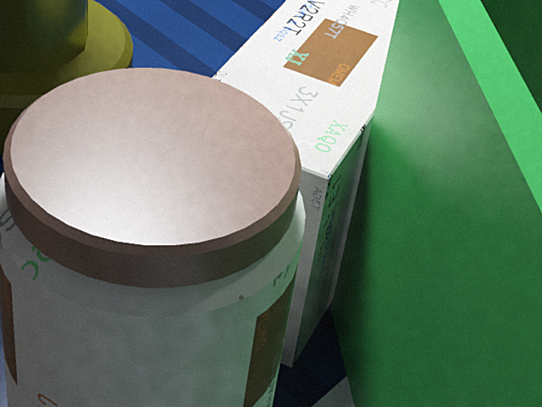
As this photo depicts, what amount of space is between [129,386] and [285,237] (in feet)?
0.192

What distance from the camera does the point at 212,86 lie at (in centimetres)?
31.5

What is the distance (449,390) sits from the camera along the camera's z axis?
308 mm

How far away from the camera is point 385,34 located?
1.423ft

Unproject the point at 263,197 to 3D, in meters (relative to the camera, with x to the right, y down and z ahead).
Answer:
(-0.002, -0.001, 0.280)

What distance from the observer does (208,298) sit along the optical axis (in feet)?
0.902

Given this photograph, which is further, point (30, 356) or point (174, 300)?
point (30, 356)

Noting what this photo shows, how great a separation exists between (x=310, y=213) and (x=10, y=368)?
116 millimetres

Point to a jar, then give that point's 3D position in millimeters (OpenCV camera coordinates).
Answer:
(147, 244), at (-30, 10, 262)

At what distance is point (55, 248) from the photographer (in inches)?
10.58

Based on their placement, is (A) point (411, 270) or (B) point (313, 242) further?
(B) point (313, 242)

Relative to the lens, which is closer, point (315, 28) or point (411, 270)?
point (411, 270)

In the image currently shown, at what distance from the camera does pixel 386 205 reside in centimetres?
36.9

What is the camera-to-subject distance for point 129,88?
31.0 centimetres

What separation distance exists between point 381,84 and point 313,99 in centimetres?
3.0

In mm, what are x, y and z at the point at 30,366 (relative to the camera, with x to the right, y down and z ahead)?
(-68, 46, 302)

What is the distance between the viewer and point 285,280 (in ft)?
0.968

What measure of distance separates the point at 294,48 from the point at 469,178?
145mm
